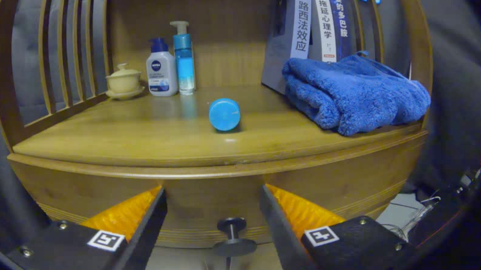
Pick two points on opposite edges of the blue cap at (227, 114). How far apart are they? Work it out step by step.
True span ≈ 3.1 cm
Endpoints: (209, 114), (240, 114)
Span in the image = 240 - 209 = 31 px
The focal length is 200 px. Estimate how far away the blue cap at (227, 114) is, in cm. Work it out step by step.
Distance = focal length · true span / span in the image = 200 · 3.1 / 31 = 20.0 cm
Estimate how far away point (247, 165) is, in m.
0.150
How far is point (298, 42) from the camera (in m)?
0.308
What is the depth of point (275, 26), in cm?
39.8
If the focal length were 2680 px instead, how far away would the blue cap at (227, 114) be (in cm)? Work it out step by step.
Distance = focal length · true span / span in the image = 2680 · 3.1 / 31 = 268.0 cm
